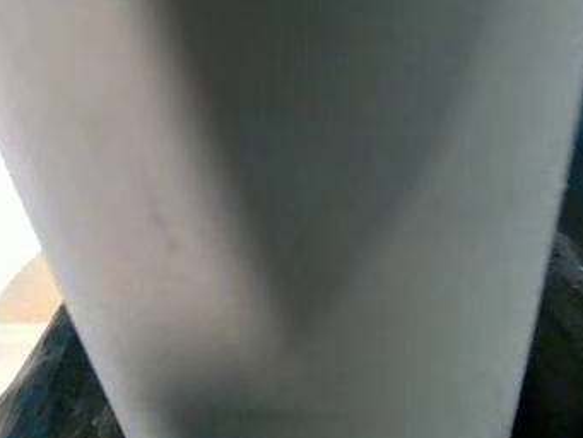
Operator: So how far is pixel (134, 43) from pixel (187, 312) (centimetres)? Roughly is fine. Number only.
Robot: 2
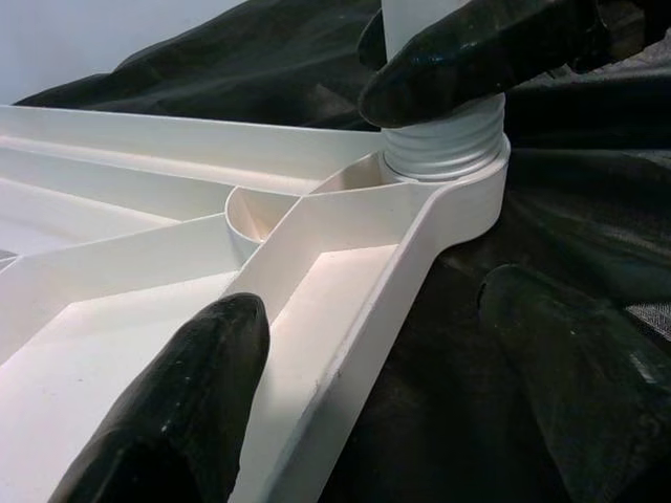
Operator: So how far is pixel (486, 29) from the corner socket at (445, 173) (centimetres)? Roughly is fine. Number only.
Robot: 5
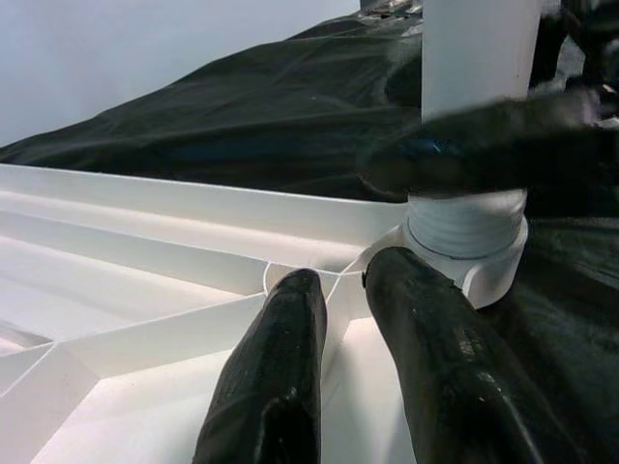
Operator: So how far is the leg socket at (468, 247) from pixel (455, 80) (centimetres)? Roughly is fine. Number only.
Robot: 6
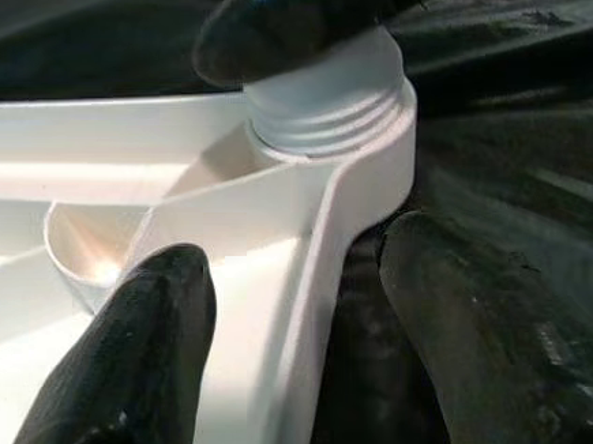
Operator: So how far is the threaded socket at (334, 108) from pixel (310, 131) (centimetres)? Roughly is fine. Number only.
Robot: 1
